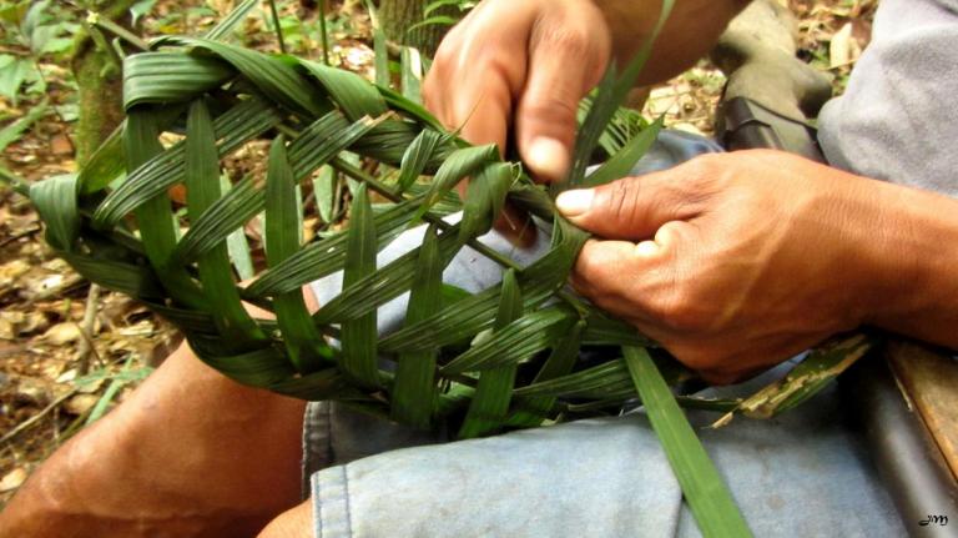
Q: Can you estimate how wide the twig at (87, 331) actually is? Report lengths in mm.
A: 9 millimetres.
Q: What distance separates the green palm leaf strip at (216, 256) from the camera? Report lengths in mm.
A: 503 millimetres.
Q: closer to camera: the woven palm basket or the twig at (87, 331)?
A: The woven palm basket.
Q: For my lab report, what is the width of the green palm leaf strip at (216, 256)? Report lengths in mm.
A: 17 millimetres.
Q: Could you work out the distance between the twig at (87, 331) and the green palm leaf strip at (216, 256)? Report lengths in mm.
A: 456 millimetres.
